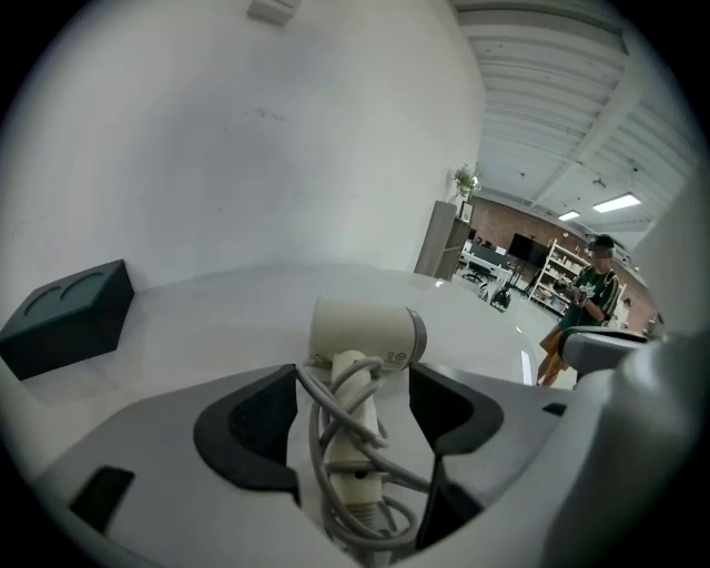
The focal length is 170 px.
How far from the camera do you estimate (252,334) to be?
0.640ft

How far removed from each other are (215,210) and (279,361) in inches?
10.95

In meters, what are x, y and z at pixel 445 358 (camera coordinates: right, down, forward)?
(0.136, 0.112, 0.219)

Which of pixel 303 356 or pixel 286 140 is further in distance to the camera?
pixel 286 140

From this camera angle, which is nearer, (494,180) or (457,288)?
(457,288)

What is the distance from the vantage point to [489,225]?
345.2 cm

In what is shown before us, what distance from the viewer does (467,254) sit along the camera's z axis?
2.812m

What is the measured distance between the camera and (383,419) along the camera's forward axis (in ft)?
0.434

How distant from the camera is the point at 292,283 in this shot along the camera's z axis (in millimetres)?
329

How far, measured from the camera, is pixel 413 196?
664 millimetres

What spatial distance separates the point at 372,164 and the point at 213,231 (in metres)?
0.444

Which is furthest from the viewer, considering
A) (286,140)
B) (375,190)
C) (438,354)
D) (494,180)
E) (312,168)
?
(494,180)

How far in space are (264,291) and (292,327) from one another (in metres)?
0.108

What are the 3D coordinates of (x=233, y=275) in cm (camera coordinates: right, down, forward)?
(-24.4, -1.6, 29.8)

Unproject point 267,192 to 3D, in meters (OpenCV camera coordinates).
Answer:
(-0.170, -0.181, 0.287)

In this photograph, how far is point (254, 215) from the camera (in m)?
0.290

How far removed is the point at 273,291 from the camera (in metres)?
0.290

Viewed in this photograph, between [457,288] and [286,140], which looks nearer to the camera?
[286,140]

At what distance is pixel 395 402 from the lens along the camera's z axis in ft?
0.494

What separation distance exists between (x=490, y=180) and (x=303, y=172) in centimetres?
470.0

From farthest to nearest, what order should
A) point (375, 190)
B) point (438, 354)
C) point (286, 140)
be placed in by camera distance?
point (375, 190)
point (286, 140)
point (438, 354)

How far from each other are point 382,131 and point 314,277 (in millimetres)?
472

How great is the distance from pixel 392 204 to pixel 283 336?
1.899ft
